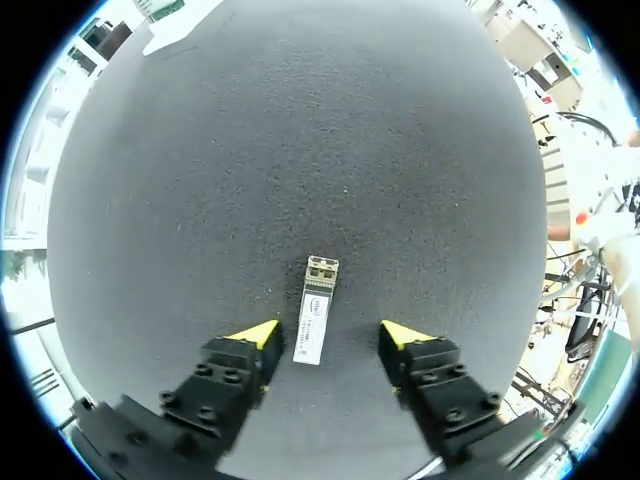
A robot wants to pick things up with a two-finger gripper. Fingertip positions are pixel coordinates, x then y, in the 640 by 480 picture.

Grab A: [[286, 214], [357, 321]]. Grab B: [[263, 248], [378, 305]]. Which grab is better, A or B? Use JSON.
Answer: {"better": "B", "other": "slips"}

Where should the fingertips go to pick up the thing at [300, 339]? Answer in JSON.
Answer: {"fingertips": [[278, 306], [349, 318]]}

